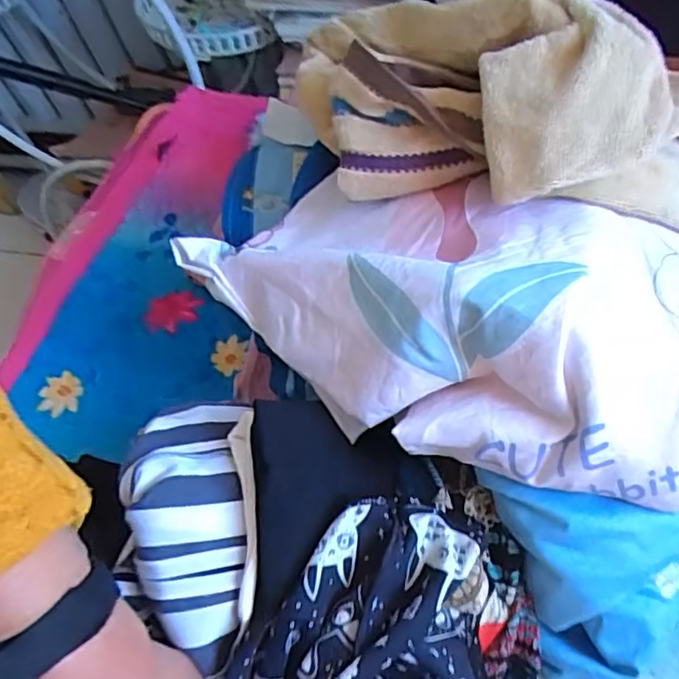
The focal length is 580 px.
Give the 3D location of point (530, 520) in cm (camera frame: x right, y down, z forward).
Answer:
(13.3, 12.7, 37.3)

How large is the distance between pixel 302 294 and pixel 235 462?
0.125 meters

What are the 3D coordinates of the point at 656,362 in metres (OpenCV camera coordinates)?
(0.188, 0.013, 0.316)

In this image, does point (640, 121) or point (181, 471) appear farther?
point (181, 471)

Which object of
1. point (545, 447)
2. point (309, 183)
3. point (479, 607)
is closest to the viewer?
point (545, 447)

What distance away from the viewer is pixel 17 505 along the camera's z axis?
0.288m

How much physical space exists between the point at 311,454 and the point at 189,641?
0.139 meters

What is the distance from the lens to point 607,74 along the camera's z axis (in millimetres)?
353

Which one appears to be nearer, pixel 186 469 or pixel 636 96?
pixel 636 96

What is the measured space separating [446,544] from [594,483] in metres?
0.106

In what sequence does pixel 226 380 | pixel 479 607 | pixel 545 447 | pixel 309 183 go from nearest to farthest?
pixel 545 447
pixel 479 607
pixel 309 183
pixel 226 380

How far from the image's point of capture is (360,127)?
453mm

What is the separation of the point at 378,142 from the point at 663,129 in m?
0.192

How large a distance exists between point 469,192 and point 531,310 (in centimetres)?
13.7

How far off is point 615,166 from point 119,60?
1474mm

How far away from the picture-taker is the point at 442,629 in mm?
365

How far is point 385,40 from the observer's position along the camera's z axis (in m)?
0.481

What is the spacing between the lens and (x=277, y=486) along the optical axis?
15.18 inches

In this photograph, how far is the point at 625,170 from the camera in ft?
1.209

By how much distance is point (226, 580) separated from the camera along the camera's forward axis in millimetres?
376

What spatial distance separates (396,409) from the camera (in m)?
0.390

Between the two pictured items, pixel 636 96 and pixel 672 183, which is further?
pixel 672 183

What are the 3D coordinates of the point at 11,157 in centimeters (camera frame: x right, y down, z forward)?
(-76.5, -41.0, 177.7)
